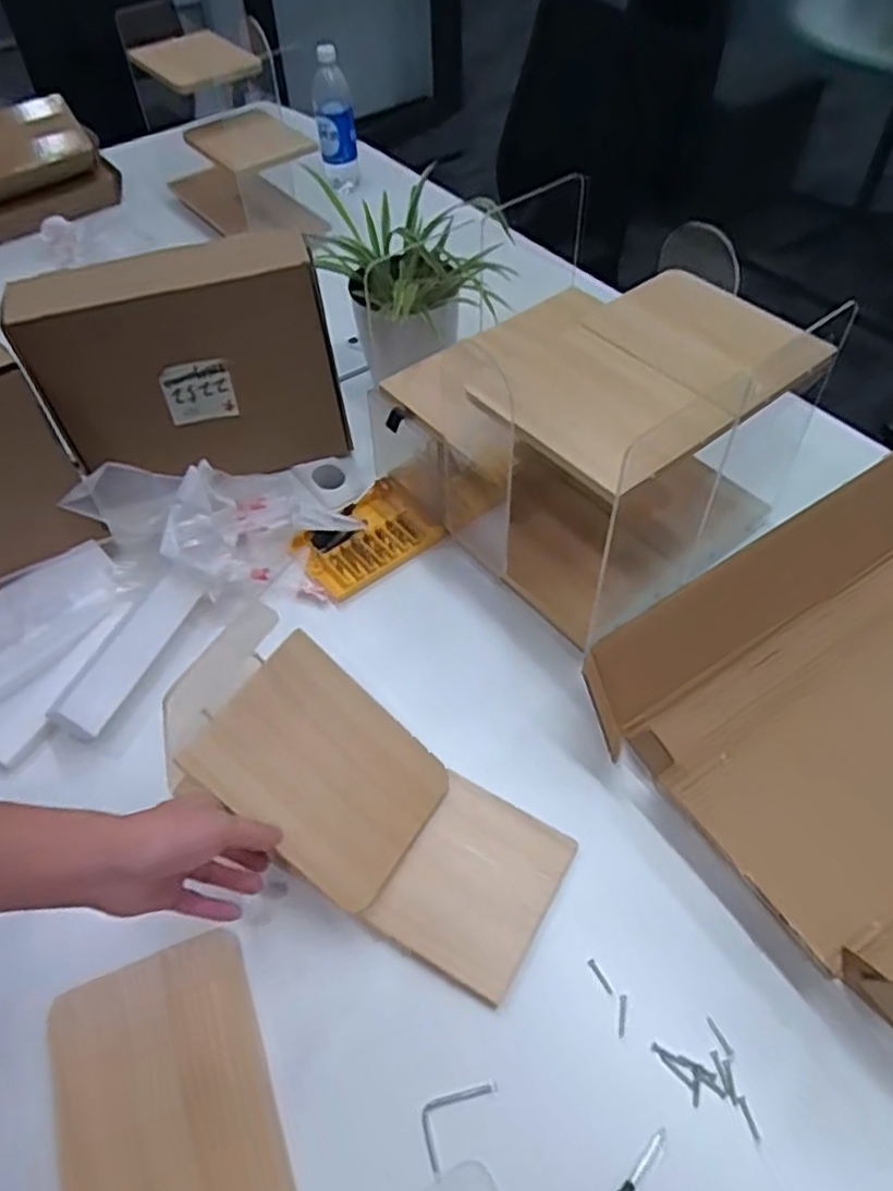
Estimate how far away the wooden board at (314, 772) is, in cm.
67.2
